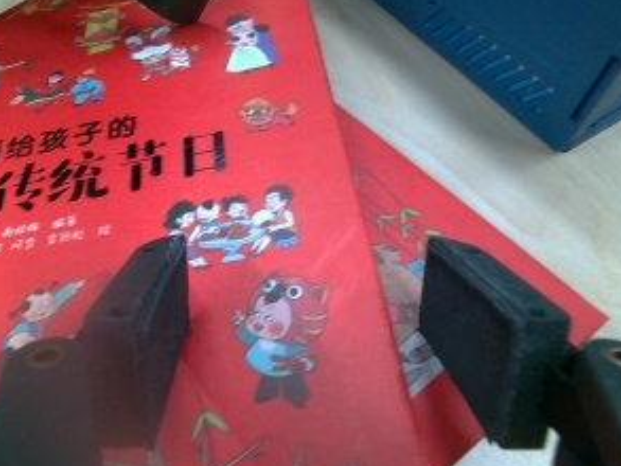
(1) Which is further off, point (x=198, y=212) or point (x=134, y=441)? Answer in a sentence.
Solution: Comparing point (x=198, y=212) with point (x=134, y=441), the object at greater depth is point (x=198, y=212).
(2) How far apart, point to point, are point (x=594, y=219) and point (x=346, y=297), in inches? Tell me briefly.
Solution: Between point (x=594, y=219) and point (x=346, y=297), the distance is 4.2 inches.
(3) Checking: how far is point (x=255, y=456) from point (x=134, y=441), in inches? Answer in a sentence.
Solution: A string stretched from point (x=255, y=456) to point (x=134, y=441) would measure 0.8 inches.
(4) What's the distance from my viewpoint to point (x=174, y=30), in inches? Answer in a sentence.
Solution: The distance from the camera to point (x=174, y=30) comes out to 6.4 inches.
